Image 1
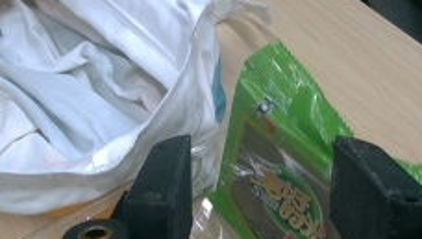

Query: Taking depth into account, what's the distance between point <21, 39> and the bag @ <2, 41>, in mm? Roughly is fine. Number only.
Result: 18
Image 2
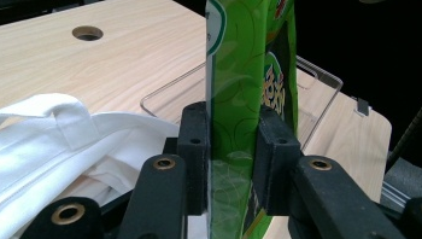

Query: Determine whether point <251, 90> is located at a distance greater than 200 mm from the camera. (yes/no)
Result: No
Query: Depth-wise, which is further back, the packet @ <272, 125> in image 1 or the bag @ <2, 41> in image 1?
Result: bag
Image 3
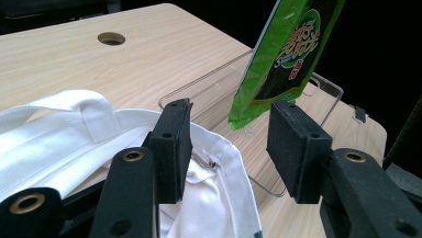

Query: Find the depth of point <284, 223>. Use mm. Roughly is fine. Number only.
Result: 280
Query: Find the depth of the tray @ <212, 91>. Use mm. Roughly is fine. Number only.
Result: 418
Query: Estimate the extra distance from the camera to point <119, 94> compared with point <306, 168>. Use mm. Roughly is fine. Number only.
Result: 277
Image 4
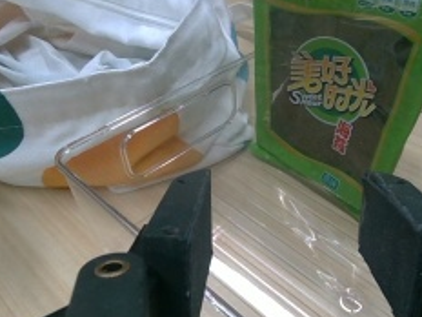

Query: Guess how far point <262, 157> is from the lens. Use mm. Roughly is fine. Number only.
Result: 290
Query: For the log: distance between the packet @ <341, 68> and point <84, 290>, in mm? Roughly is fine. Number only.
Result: 177
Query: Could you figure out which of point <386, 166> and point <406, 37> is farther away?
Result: point <386, 166>
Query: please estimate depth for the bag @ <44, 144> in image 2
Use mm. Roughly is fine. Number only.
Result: 196
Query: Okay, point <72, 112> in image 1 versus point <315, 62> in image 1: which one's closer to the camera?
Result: point <72, 112> in image 1
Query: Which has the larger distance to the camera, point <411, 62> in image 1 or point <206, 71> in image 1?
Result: point <411, 62> in image 1
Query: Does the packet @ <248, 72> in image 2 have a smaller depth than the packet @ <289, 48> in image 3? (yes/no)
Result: Yes
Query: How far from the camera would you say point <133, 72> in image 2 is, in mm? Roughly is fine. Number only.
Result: 407
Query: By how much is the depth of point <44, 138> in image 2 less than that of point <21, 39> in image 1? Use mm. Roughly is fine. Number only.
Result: 180
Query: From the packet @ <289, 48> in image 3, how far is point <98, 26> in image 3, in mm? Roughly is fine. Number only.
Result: 416
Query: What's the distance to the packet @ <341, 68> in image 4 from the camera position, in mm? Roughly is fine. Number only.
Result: 203
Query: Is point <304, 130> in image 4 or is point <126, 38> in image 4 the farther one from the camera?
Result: point <126, 38> in image 4
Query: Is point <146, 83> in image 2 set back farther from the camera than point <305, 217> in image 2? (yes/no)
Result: Yes
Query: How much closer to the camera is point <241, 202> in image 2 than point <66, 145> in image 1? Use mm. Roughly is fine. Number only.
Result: 205
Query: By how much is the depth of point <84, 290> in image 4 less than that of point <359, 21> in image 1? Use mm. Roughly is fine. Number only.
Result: 425
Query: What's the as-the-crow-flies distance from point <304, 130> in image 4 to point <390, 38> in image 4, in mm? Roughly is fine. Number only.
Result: 81
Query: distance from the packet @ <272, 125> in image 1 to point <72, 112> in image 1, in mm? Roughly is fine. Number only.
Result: 187
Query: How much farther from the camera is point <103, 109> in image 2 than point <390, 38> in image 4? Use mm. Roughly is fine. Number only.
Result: 169
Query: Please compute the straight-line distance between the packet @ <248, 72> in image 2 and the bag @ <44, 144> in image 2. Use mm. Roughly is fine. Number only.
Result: 180
